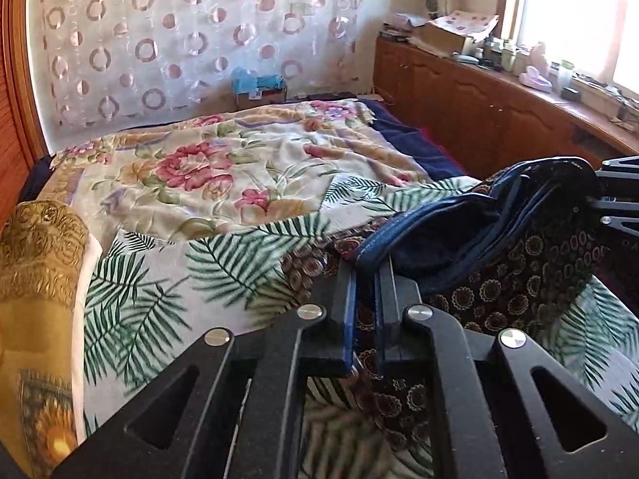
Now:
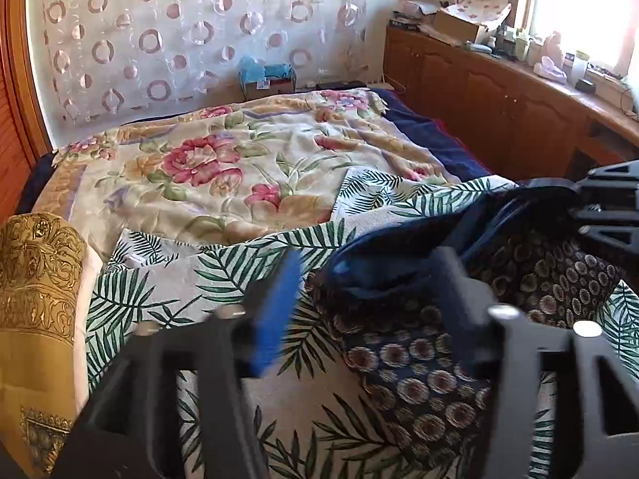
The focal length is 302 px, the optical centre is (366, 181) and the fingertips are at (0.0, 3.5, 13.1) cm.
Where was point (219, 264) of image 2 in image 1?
[207, 249]
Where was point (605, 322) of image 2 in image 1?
[570, 310]
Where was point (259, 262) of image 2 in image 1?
[242, 248]
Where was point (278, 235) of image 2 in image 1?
[260, 225]
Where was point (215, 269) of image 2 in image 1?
[203, 254]
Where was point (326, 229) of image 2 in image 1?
[303, 221]
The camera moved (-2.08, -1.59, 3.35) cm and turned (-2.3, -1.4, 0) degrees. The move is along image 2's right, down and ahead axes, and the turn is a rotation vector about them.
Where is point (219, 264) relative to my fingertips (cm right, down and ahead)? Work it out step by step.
In image 1: (207, 249)
Lens distortion: large, but it has little effect on this depth
With the camera's turn undone = (207, 249) rotated by (2.3, 1.4, 0) degrees = (218, 236)
Disparity in y = 236 - 264 = -28 px
Pixels from centre = 236 - 181 = 55 px
Depth = (focal length * move down - pixels from centre * move ahead) / disparity = (302 * (-1.59) - 55 * 3.35) / (-28) = (-480.18 - 184.25) / (-28) = -664.43 / (-28) = 23.7 cm
Right of the camera ~ -13.0 cm
Down from the camera ~ 7.4 cm
Offset = (right, down, depth) - fingertips = (-13.0, 7.4, 23.7) - (0.0, 3.5, 13.1) = (-13.0, 3.9, 10.6) cm
Would the fingertips close on that exact spot? no
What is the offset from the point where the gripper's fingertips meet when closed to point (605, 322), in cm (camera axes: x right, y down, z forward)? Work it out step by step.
In image 1: (570, 310)
Lens distortion: too large to triangulate
Depth by eye ~ 19.5 cm
Right of the camera ~ 22.7 cm
Down from the camera ~ 13.4 cm
Offset = (right, down, depth) - fingertips = (22.7, 13.4, 19.5) - (0.0, 3.5, 13.1) = (22.7, 9.9, 6.4) cm
Would the fingertips close on that exact spot? no
